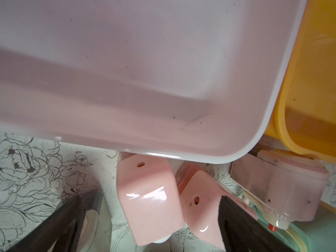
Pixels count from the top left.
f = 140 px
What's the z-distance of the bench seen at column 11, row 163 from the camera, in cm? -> 14.6
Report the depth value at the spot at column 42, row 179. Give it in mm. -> 159
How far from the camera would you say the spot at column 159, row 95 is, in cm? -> 18.3
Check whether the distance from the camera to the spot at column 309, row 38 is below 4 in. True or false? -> False
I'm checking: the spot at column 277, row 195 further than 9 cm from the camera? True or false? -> True
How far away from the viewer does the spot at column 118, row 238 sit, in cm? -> 20.4
